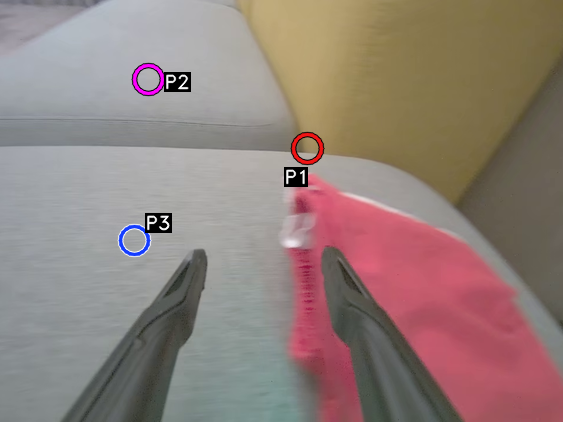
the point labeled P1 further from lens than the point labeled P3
Yes.
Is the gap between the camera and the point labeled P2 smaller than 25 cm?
No.
